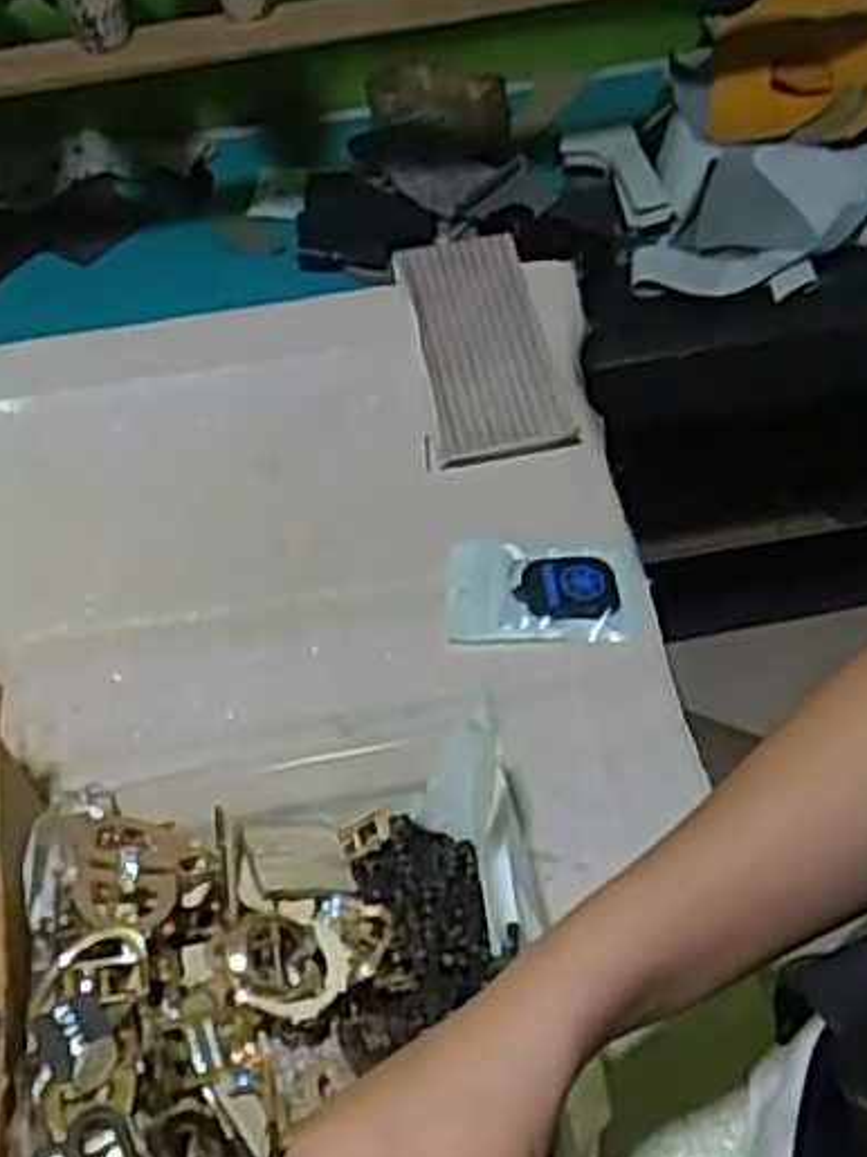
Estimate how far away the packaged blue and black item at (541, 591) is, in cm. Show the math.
Opposite edges: (446, 591), (635, 591)
Actual size ≈ 10.0 cm
Size in the image = 635 - 446 = 189 px
Focal length ≈ 1320 px
Distance from the camera = focal length × actual size / size in the image = 1320 × 10.0 / 189 = 69.8 cm
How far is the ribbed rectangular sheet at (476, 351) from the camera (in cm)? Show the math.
Opposite edges: (461, 239), (507, 457)
Actual size ≈ 13.6 cm
Size in the image = √((507 - 461)² + (457 - 239)²) = 223 px
Distance from the camera = focal length × actual size / size in the image = 1320 × 13.6 / 223 = 80.5 cm
